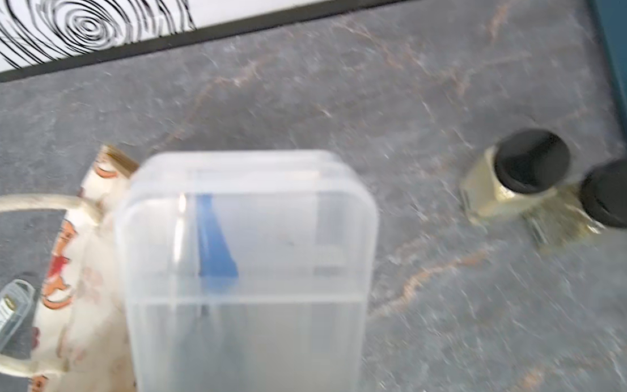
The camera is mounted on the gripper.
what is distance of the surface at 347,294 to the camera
6.6 centimetres
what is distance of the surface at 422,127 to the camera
41.7 centimetres
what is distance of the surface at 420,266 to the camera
38.3 centimetres
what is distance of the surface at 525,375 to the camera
35.4 centimetres
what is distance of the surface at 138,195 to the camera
5.8 centimetres
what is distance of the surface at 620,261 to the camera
37.0 centimetres
